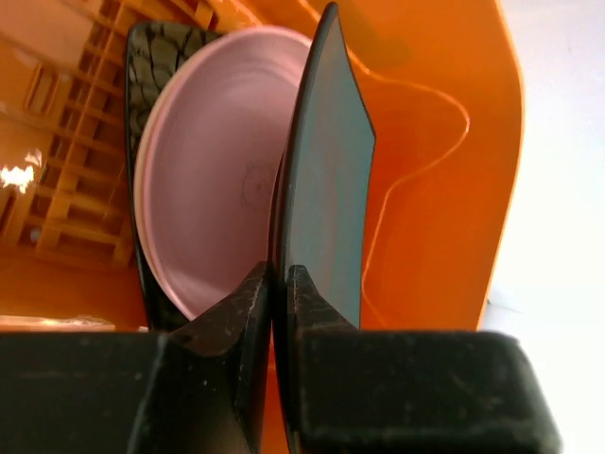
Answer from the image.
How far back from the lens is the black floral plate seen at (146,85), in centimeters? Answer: 19.5
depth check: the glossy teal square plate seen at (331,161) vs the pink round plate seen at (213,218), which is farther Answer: pink round plate
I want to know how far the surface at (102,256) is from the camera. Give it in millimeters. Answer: 216
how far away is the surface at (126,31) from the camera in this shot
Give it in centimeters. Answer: 20.0
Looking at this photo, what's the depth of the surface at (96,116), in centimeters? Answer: 20.0
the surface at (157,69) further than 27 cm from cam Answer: No.
